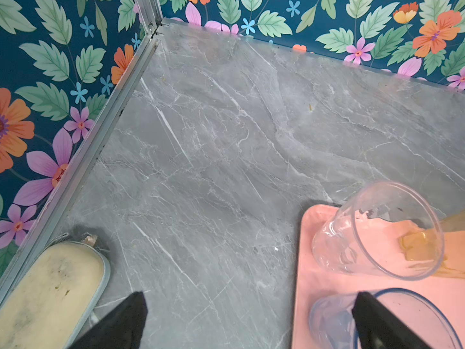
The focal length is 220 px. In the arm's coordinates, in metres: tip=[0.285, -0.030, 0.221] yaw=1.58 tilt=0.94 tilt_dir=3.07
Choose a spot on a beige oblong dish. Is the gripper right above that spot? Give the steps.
Beige oblong dish: pixel (39, 304)
Going straight down, the gripper lands at: (237, 299)
Gap right in the image ≈ -0.201 m
Gap up in the image ≈ -0.004 m
Image right, in the arm's axes = (cos(yaw), sin(yaw)) = (cos(1.58), sin(1.58)) = (-0.009, 1.000)
Image up, in the arm's axes = (-sin(yaw), cos(yaw)) = (-1.000, -0.009)
Move = gap right · image right + gap up · image up = -0.201 · (-0.009, 1.000) + (-0.004) · (-1.000, -0.009) = (0.006, -0.201) m
New position = tip + move = (0.285, -0.030) + (0.006, -0.201) = (0.291, -0.231) m
Length of the move = √(0.006² + (-0.201)²) = 0.201 m
Lined up (within 0.02 m)? 0.201 ≥ 0.02, so no
